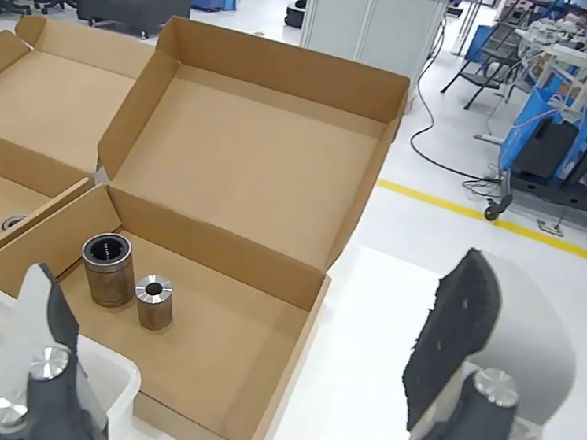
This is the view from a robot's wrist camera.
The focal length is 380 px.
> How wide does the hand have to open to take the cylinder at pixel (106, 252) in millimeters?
46 mm
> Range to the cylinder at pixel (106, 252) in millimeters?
418 mm
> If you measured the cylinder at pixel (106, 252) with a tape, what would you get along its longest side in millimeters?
82 mm
